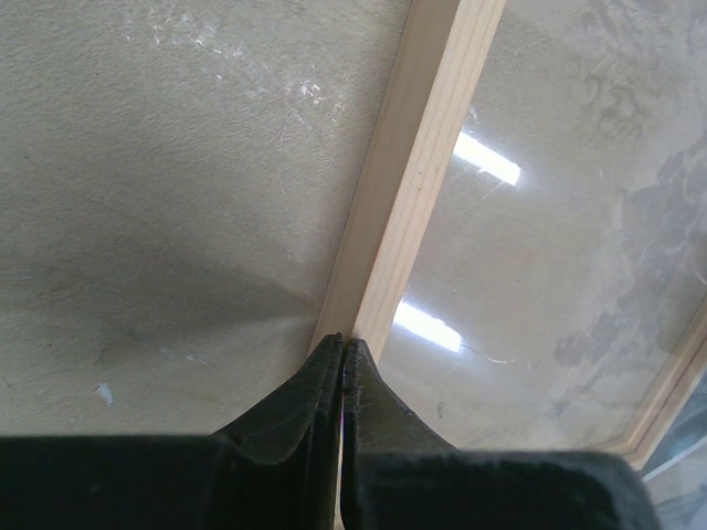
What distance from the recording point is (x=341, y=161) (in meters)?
0.140

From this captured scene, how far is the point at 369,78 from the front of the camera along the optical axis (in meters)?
0.132

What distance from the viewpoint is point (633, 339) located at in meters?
0.302

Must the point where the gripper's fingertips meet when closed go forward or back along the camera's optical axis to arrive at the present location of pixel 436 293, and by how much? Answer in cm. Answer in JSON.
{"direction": "forward", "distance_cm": 3.8}

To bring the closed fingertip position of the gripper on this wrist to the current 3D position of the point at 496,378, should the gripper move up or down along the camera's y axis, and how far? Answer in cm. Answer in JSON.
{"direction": "down", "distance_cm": 3.2}

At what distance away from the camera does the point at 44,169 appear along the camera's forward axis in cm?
10.5

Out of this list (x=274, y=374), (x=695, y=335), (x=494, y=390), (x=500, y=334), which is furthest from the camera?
(x=695, y=335)

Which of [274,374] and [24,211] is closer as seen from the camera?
[24,211]

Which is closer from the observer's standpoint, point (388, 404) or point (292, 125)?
point (388, 404)

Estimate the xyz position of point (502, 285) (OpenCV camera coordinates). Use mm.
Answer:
(65, 9, 205)

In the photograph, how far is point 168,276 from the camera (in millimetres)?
130

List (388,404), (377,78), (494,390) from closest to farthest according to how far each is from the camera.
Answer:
(388,404) → (377,78) → (494,390)

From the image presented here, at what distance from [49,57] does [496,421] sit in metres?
0.249

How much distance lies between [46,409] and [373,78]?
5.01 inches

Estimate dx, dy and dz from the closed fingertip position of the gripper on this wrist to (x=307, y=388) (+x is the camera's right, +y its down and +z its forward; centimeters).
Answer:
(-0.7, 0.0, -4.9)

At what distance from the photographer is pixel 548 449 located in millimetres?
312

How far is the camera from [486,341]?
21.9 cm

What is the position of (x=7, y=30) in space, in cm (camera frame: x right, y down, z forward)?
(-6.6, -4.5, 9.3)

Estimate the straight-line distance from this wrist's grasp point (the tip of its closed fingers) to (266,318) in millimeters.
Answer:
27

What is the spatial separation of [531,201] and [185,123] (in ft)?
0.446

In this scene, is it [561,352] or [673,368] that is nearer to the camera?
[561,352]

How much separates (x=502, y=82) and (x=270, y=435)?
0.440ft

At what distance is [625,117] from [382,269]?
13.5 cm

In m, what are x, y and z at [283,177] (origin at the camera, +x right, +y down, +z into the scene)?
(-0.019, -0.024, 0.133)

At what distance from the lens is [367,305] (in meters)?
0.143

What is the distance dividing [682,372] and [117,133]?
41.6 cm

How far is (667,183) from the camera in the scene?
0.235m
